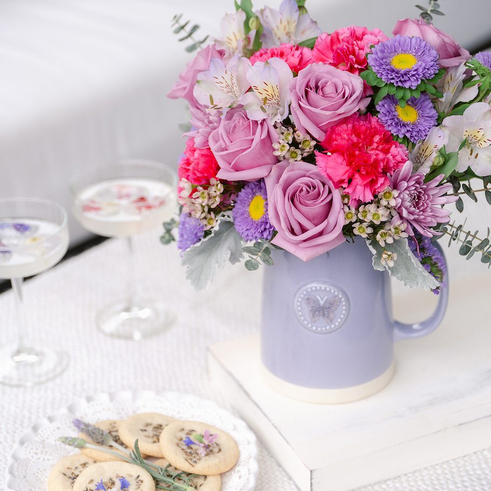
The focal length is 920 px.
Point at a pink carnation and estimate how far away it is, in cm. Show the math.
Pixel: (360, 156)
Edges: (349, 117), (372, 198)
Size in the image = sqrt((372 - 349)**2 + (198 - 117)**2) = 84 px
Physical size ~ 5.5 cm
Depth = focal length * physical size / size in the image = 920 * 5.5 / 84 = 60.2 cm
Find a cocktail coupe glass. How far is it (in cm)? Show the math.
Pixel: (125, 218)
Edges: (121, 160), (136, 339)
Size in the image = sqrt((136 - 121)**2 + (339 - 160)**2) = 180 px
Physical size ~ 17.9 cm
Depth = focal length * physical size / size in the image = 920 * 17.9 / 180 = 91.5 cm
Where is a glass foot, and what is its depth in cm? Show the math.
Pixel: (133, 320)
Edges: (95, 321), (173, 318)
Size in the image = sqrt((173 - 95)**2 + (321 - 318)**2) = 78 px
Physical size ~ 7.6 cm
Depth = focal length * physical size / size in the image = 920 * 7.6 / 78 = 89.6 cm
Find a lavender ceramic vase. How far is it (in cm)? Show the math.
Pixel: (332, 325)
Edges: (262, 370), (440, 251)
Size in the image = sqrt((440 - 262)**2 + (370 - 251)**2) = 214 px
Physical size ~ 16.5 cm
Depth = focal length * physical size / size in the image = 920 * 16.5 / 214 = 70.9 cm
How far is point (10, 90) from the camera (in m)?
1.198
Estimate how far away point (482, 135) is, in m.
0.613
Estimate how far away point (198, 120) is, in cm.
66.5
